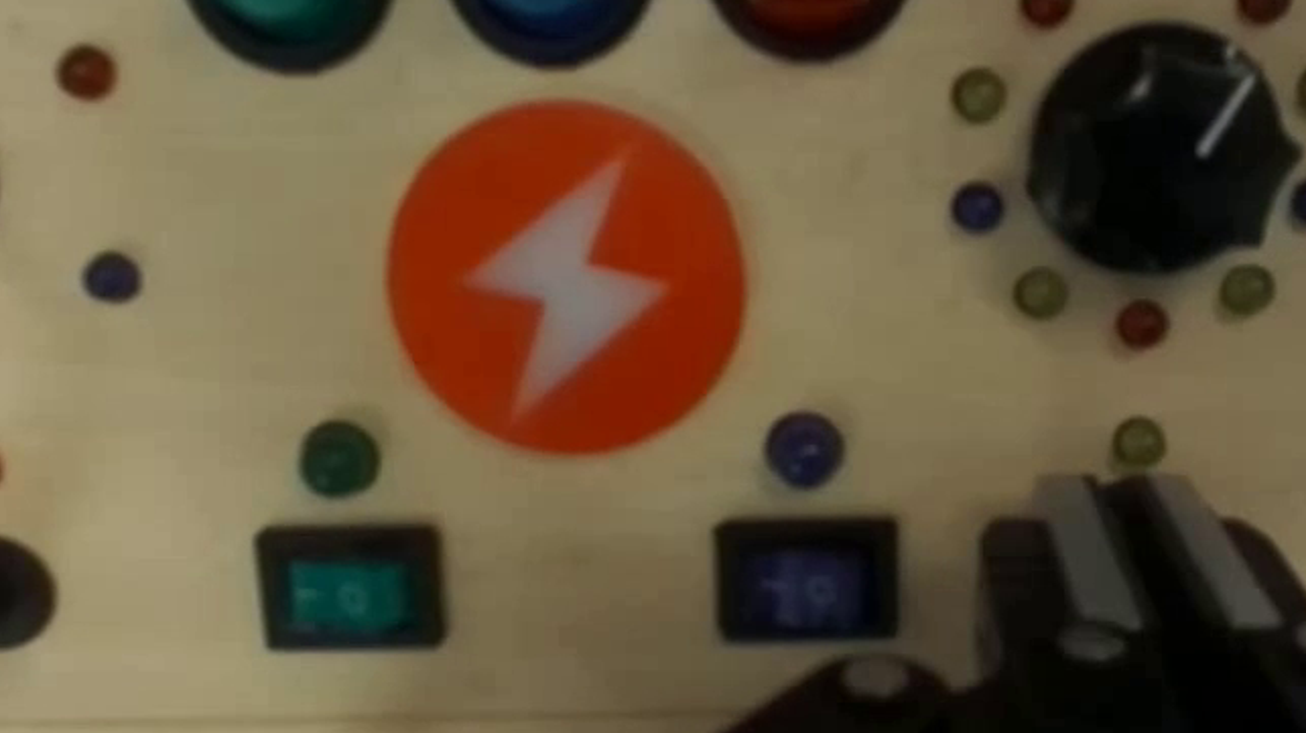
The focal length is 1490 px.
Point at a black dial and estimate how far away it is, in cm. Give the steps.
Pixel: (1152, 167)
Endpoints: (1106, 266), (1216, 35)
Size in the image = √((1216 - 1106)² + (266 - 35)²) = 256 px
True size ≈ 2.6 cm
Distance from the camera = focal length × true size / size in the image = 1490 × 2.6 / 256 = 15.1 cm
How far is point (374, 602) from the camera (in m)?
0.18
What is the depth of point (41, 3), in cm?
16.4
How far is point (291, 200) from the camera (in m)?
0.17
